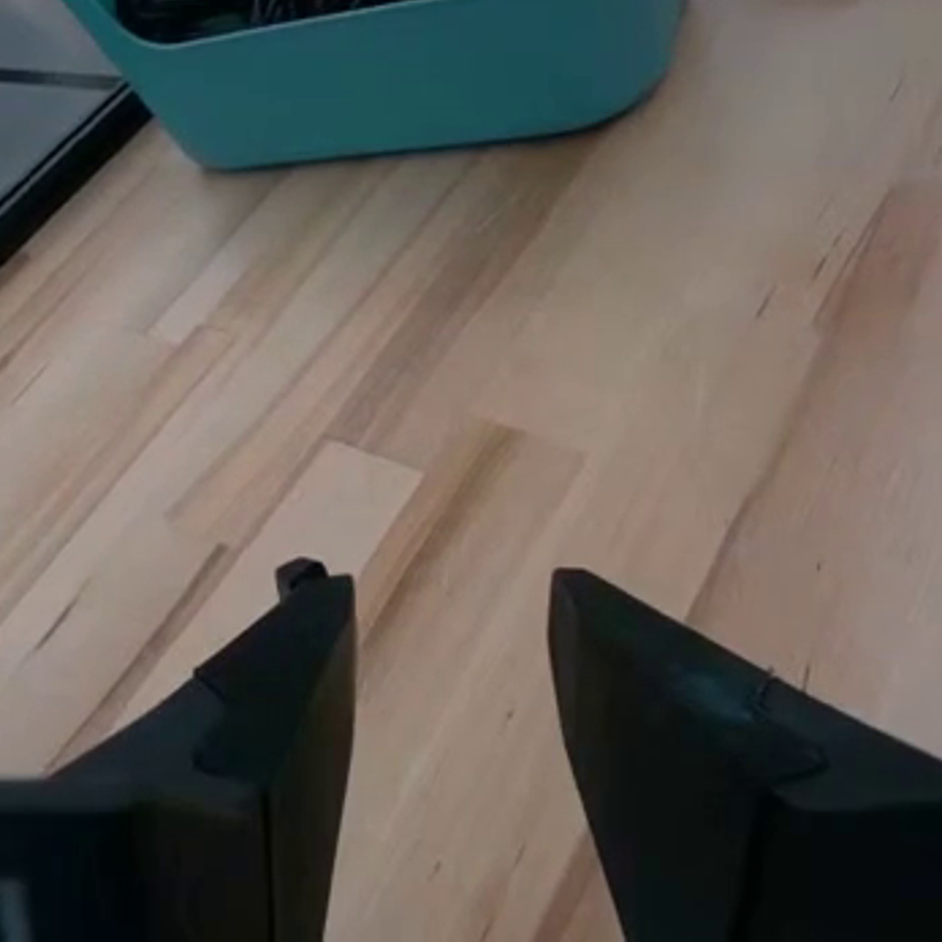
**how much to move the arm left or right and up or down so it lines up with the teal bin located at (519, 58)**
right: 4.3 centimetres, up: 8.9 centimetres

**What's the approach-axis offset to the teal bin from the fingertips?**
29.1 centimetres

